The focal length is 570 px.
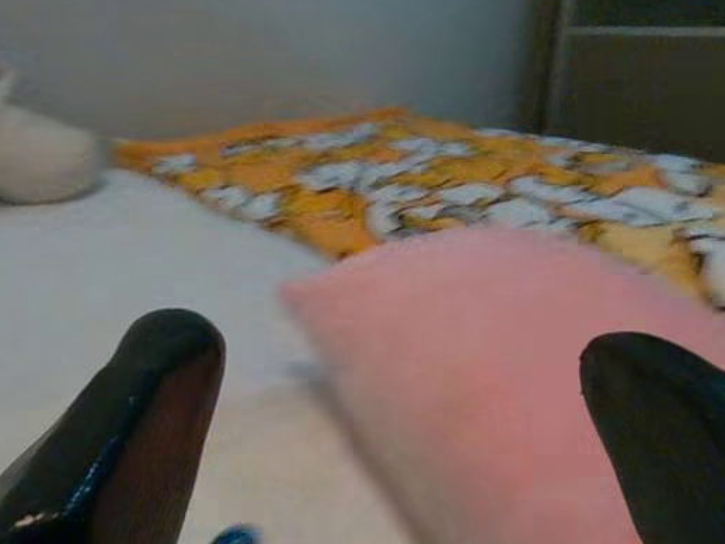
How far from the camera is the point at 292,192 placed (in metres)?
0.92

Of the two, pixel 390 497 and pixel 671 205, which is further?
pixel 671 205

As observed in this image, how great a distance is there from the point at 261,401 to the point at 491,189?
1.967 feet

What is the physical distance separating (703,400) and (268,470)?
1.163 feet

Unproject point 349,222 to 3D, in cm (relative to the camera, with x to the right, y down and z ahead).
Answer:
(-1.8, -6.8, 79.9)

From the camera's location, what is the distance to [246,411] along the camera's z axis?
1.464 ft

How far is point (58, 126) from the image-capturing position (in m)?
0.92

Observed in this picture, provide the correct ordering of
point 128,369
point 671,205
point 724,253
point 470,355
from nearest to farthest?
point 128,369, point 470,355, point 724,253, point 671,205

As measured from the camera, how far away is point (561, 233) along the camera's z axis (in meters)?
0.77

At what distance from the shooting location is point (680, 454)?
0.08 m

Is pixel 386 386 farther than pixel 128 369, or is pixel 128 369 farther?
pixel 386 386

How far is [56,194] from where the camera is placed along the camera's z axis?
2.968 feet

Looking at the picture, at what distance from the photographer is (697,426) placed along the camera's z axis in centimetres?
7.3

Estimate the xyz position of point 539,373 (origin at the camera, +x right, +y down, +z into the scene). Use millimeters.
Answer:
(85, 49, 275)

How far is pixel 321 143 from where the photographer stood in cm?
120.5

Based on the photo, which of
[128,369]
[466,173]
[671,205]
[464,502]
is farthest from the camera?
[466,173]

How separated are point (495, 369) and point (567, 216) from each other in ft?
1.96

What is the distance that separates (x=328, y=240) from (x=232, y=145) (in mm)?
527

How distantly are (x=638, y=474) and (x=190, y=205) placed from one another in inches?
34.43

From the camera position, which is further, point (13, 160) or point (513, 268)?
point (13, 160)

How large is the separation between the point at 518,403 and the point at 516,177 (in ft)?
2.56

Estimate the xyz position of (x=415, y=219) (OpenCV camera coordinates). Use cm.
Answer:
(7.4, -7.2, 81.0)

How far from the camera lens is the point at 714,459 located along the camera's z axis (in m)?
0.07
